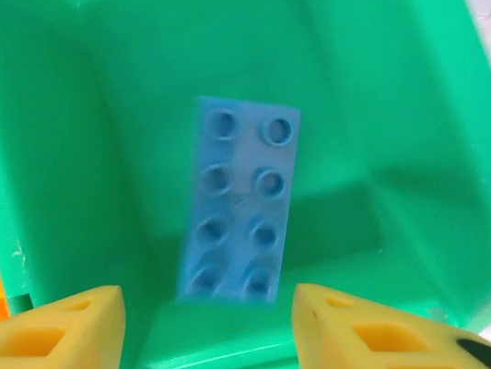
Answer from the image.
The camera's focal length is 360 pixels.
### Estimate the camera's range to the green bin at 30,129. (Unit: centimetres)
approximately 11 centimetres

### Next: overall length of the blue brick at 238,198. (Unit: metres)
approximately 0.07 metres

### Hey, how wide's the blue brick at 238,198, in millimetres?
approximately 34 millimetres

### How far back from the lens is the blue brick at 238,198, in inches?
approximately 5 inches

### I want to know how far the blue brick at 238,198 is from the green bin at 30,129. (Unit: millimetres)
approximately 71 millimetres

